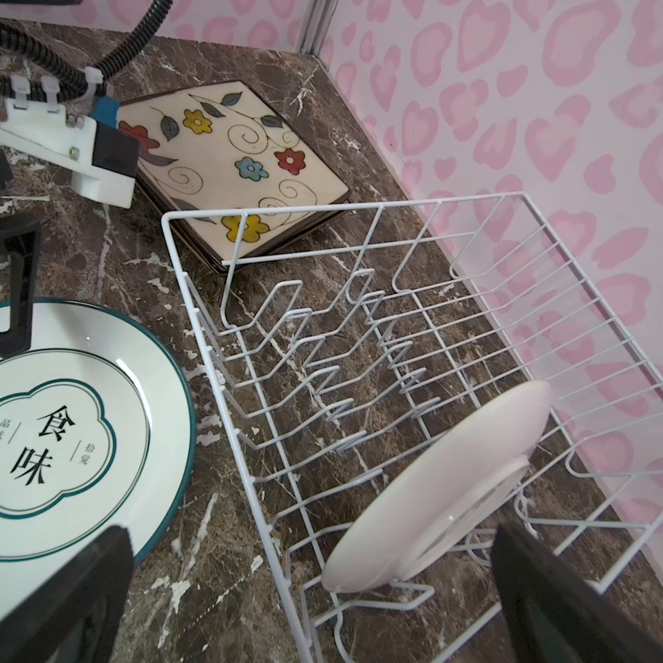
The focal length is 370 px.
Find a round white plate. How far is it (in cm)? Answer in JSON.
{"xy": [443, 482], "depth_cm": 19.5}
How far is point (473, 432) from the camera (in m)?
0.192
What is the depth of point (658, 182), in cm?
37.6
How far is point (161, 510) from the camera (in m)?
0.249
